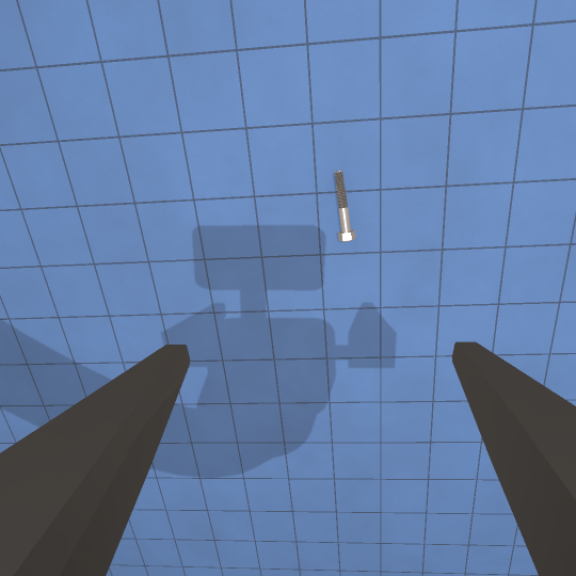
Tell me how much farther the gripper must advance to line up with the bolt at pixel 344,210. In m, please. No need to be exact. 0.12
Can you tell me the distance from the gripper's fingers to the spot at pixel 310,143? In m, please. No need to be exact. 0.14
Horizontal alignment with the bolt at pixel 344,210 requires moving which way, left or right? right
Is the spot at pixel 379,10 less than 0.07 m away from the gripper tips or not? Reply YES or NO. NO.
